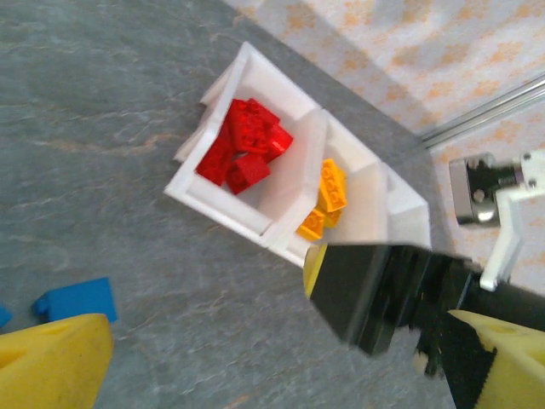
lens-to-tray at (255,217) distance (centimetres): 33
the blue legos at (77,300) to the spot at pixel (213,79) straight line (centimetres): 30
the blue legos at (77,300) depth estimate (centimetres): 22
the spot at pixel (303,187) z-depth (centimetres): 34
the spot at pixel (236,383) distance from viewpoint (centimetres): 31
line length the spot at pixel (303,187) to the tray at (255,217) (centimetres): 6
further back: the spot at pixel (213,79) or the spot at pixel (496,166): spot at pixel (213,79)
